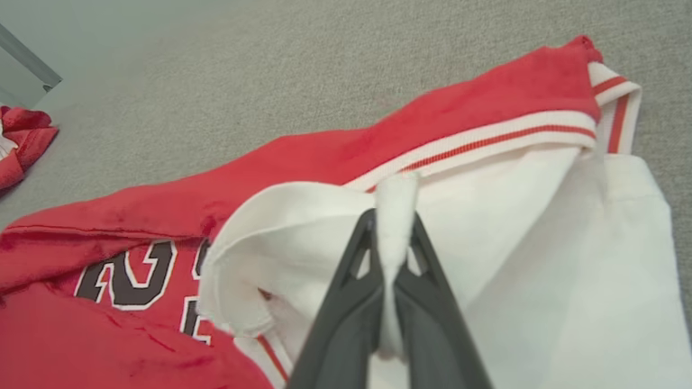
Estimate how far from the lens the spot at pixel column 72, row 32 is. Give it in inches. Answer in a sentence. Measured from the camera, the spot at pixel column 72, row 32 is 40.9 in away.
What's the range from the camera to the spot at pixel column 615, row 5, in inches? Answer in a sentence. The spot at pixel column 615, row 5 lies at roughly 7.8 in from the camera.
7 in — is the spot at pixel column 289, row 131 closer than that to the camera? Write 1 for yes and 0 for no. 0
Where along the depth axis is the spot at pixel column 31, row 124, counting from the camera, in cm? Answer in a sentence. In camera coordinates, the spot at pixel column 31, row 124 has a depth of 45.2 cm.
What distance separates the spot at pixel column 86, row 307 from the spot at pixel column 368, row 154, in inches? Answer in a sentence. A string stretched from the spot at pixel column 86, row 307 to the spot at pixel column 368, row 154 would measure 6.9 in.
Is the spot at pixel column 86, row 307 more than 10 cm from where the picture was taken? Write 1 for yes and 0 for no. 1
